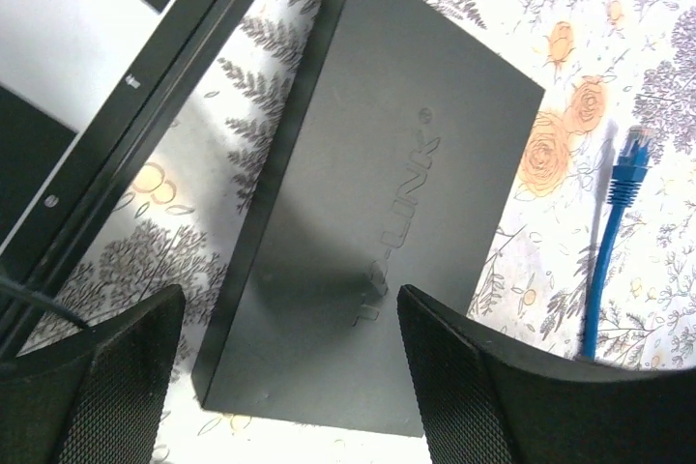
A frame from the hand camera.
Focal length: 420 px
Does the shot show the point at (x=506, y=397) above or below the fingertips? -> below
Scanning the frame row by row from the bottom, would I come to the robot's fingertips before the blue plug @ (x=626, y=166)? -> yes
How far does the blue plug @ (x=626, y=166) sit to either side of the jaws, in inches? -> right: 7.2 inches
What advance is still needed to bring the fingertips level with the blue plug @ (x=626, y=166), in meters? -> 0.094 meters
